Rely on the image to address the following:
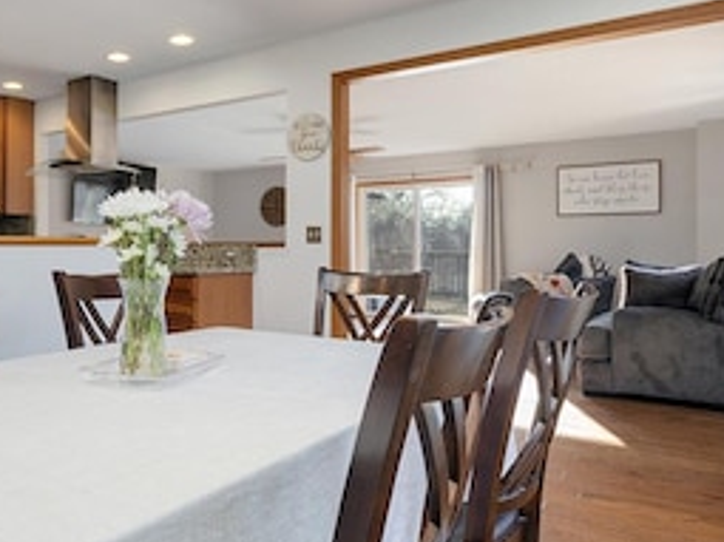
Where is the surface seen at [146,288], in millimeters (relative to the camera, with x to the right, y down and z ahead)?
(-464, 35, 1385)

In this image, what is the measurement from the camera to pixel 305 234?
4.06 meters

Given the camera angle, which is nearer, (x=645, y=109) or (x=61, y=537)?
(x=61, y=537)

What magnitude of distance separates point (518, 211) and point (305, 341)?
255 inches

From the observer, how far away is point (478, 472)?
1322 millimetres

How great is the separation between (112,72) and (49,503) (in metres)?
4.55

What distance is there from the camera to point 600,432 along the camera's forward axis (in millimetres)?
4212

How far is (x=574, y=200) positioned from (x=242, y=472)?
750 centimetres

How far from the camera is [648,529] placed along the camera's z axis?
9.25ft

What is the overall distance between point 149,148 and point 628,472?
18.4 feet

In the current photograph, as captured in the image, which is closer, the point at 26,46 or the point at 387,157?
the point at 26,46

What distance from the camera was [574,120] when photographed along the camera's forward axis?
22.7ft

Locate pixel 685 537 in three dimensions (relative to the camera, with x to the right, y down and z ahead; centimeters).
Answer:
(107, 93, 276)

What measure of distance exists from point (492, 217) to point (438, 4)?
15.4ft

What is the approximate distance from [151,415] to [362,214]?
26.8ft

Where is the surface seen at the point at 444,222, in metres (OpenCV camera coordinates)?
(0.85, -0.59, 8.73)

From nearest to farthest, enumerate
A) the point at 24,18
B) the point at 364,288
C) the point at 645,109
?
the point at 364,288 → the point at 24,18 → the point at 645,109

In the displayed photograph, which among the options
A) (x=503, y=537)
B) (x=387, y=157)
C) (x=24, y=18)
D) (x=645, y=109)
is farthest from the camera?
(x=387, y=157)

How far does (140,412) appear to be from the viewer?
1119 mm

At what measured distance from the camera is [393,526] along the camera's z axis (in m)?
1.17

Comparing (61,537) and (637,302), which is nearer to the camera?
(61,537)

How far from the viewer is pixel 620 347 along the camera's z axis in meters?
5.10

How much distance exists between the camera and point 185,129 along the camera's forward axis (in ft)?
20.0
